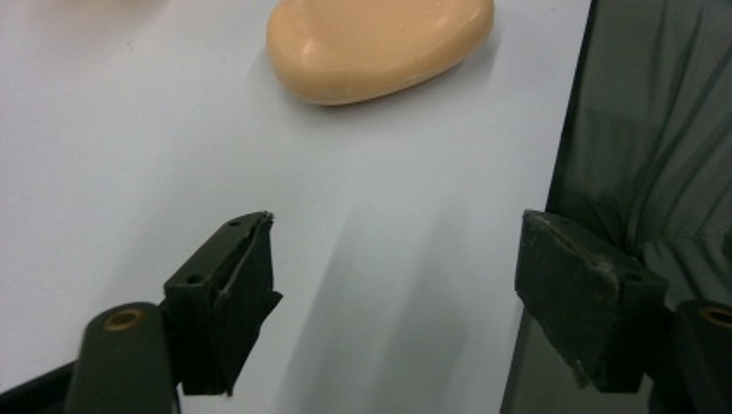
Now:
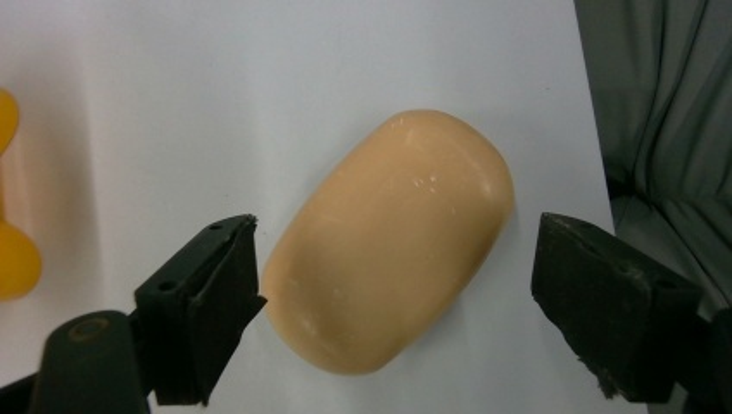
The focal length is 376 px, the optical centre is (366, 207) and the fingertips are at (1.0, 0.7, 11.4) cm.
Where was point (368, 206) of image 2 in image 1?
out of view
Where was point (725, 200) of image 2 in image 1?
[702, 241]
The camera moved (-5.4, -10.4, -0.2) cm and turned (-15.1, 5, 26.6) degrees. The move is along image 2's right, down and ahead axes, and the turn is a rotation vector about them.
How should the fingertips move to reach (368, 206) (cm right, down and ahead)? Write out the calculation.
Same point in image 1: out of view, so can't triangulate
Estimated depth ≈ 12.1 cm
Right of the camera = (x - centre x) × depth / focal length = (368 - 366) × 12.1 / 376 = 0.1 cm
Down from the camera = (y - centre y) × depth / focal length = (206 - 207) × 12.1 / 376 = 0.0 cm
Offset = (right, down, depth) - fingertips = (0.1, 0.0, 12.1) - (1.0, 0.7, 11.4) = (-0.9, -0.7, 0.7) cm
If I closed now, would that point be between the fingertips? maybe
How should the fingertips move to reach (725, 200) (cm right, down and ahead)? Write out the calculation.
Same point in image 1: (702, 241)
Lens distortion: small
Corrected for the turn = (702, 241) rotated by (15.1, -5, -26.6) degrees = (624, -1)
Shift in y = -1 - 200 = -201 px
Pixels from centre = -1 - 207 = -208 px
Depth = (focal length × move down - pixels from centre × move ahead) / shift = (376 × (-10.4) - (-208) × (-0.2)) / (-201) = (-3910.4 - 41.6) / (-201) = -3952 / (-201) = 19.7 cm
Right of the camera ≈ 19.0 cm
Down from the camera ≈ -0.3 cm
Offset = (right, down, depth) - fingertips = (19.0, -0.3, 19.7) - (1.0, 0.7, 11.4) = (18.0, -1.0, 8.3) cm
If I closed now, would that point be between the fingertips? no
